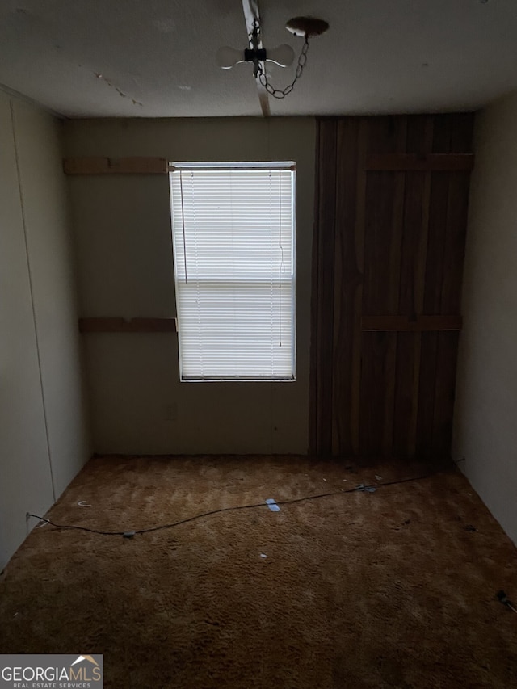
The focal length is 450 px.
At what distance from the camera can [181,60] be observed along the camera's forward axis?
2043mm

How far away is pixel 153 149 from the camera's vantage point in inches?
124

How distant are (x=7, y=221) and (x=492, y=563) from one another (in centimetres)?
315

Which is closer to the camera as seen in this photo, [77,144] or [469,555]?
[469,555]

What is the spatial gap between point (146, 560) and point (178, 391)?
1.34 metres

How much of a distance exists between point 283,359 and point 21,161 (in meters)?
2.12

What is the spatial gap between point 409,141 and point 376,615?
9.29 feet

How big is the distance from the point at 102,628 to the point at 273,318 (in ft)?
7.08

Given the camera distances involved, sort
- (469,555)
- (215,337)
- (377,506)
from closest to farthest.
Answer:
1. (469,555)
2. (377,506)
3. (215,337)

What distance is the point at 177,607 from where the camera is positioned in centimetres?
210

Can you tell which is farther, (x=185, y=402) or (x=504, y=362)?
(x=185, y=402)

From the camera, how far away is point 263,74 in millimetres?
2137

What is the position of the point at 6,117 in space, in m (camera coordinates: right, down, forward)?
(-1.35, -1.22, 2.44)

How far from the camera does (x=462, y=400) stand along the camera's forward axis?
326cm

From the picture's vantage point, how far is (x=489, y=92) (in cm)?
254

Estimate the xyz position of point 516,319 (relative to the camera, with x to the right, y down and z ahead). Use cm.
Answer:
(143, -14, 251)

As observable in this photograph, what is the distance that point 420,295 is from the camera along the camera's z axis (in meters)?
3.26

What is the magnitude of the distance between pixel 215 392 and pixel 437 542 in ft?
5.90

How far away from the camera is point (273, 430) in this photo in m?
3.55

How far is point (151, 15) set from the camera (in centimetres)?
163

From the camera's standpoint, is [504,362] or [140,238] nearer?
[504,362]

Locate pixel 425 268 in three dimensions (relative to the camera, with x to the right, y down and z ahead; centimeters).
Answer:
(119, -54, 323)

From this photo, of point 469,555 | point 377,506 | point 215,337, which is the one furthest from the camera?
point 215,337
